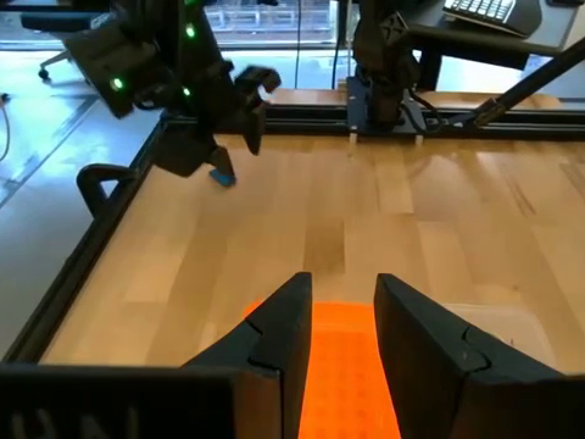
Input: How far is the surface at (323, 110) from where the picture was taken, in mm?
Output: approx. 689mm
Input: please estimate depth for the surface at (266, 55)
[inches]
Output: approx. 123.0in
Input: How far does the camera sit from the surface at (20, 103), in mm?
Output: approx. 2790mm
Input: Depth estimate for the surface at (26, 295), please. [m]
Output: approx. 1.534m
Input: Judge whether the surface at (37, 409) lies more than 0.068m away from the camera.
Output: no
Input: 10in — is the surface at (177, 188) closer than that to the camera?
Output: no
